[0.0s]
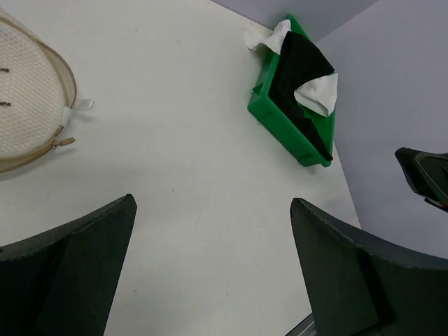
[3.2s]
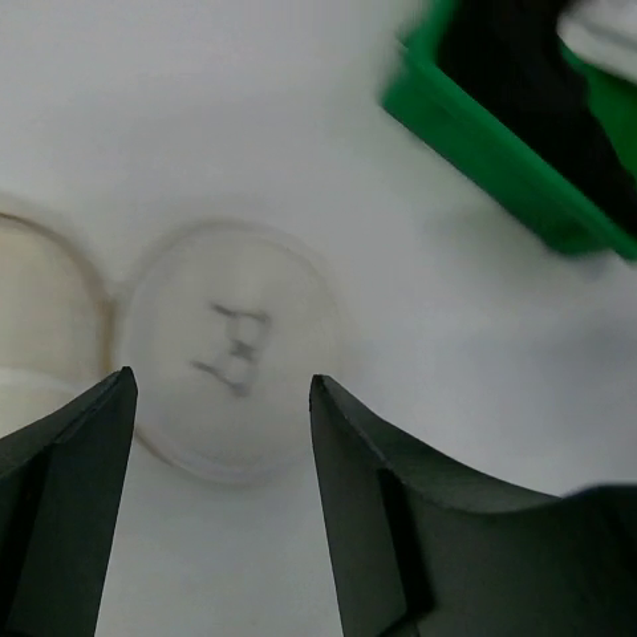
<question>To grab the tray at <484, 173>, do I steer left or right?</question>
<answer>Right.</answer>
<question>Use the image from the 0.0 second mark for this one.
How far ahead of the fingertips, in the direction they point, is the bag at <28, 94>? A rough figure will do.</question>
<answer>Around 16 centimeters.</answer>
